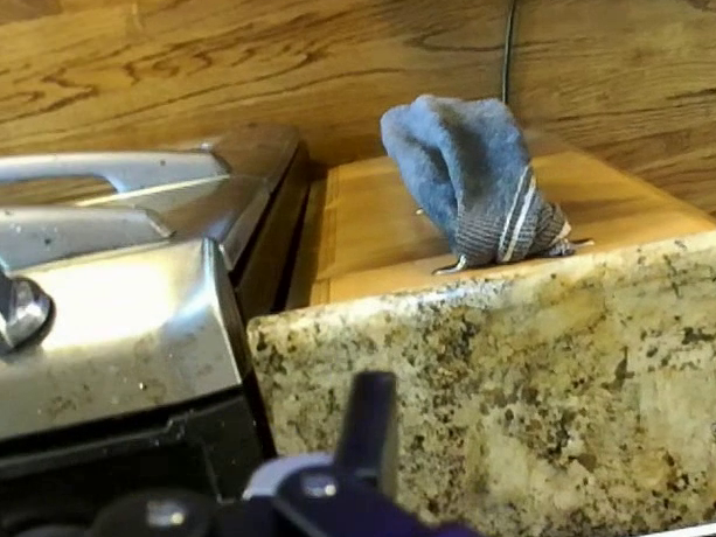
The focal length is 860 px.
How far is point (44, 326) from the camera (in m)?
0.521
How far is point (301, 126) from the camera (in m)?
1.433
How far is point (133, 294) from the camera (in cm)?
53.6
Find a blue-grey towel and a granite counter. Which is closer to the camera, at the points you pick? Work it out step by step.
Blue-grey towel: pixel (468, 171), depth ≈ 71.7 cm
Granite counter: pixel (584, 383), depth ≈ 57.9 cm
Compare the depths: 57.9 < 71.7
Closer: granite counter
